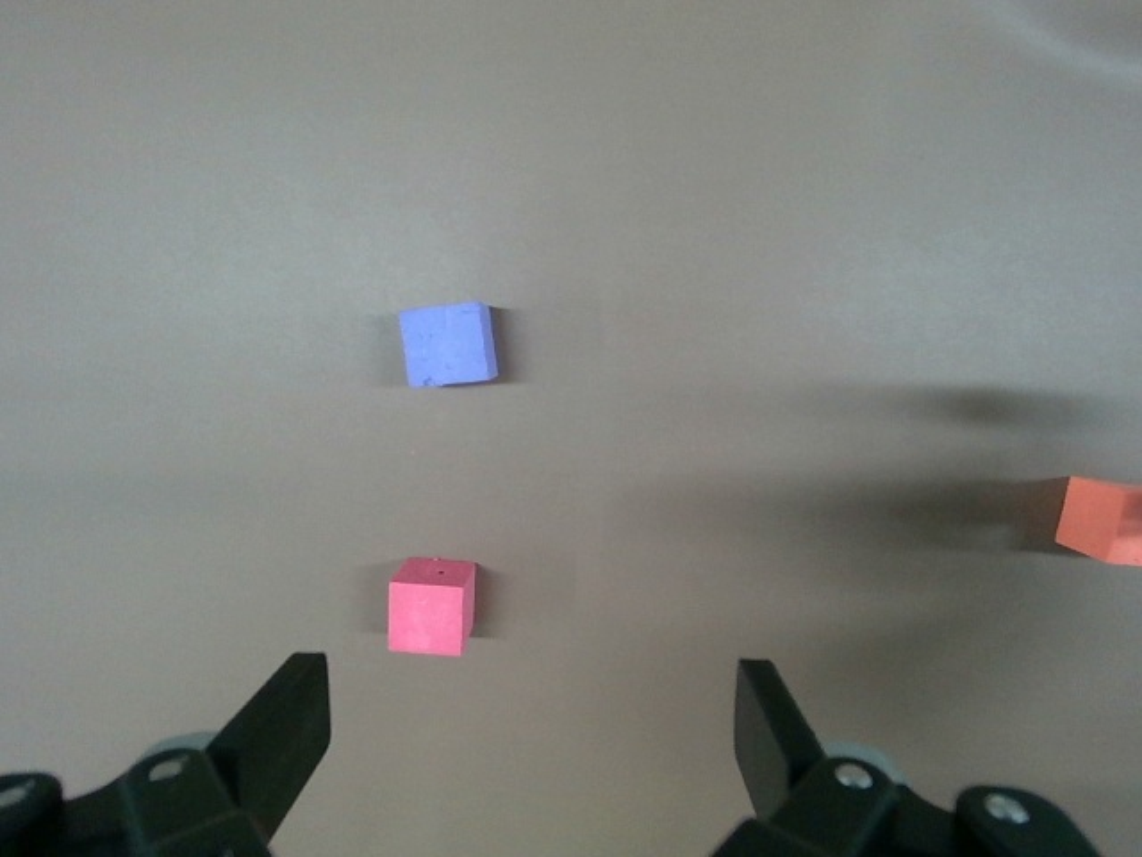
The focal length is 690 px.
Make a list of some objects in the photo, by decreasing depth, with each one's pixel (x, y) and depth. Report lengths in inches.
pink cube: [430, 600], 21.7 in
orange cube: [1100, 520], 21.6 in
blue cube: [445, 345], 20.6 in

